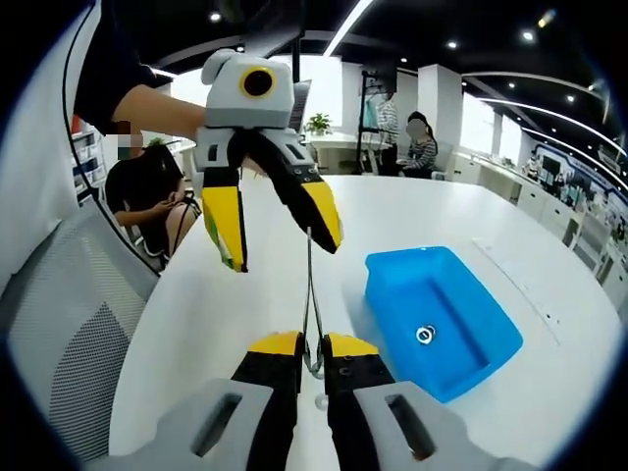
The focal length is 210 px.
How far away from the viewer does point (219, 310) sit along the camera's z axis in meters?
0.209

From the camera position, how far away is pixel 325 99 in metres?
3.516

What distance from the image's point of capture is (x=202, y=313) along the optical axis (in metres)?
0.203

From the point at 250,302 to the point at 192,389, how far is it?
122 mm

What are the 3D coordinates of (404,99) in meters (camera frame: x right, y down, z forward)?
(1.940, -3.031, 3.431)

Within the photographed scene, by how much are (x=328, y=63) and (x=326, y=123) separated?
1.846 m

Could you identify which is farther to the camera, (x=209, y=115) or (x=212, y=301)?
(x=212, y=301)

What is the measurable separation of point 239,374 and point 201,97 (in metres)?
4.987

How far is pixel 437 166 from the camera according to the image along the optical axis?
1.889 meters

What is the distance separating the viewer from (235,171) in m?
0.119

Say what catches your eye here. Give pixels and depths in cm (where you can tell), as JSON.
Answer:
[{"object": "metal tweezers", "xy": [311, 285]}, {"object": "blue container", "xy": [460, 295], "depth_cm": 19.6}]

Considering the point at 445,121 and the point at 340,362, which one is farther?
the point at 445,121

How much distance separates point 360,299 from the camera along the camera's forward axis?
23.1cm

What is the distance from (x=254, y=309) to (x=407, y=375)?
170 mm

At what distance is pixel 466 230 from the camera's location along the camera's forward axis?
381mm

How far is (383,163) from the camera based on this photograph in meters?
2.201

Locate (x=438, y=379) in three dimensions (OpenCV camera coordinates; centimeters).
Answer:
(11.3, 12.9, 13.3)

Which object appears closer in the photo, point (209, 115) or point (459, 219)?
point (209, 115)
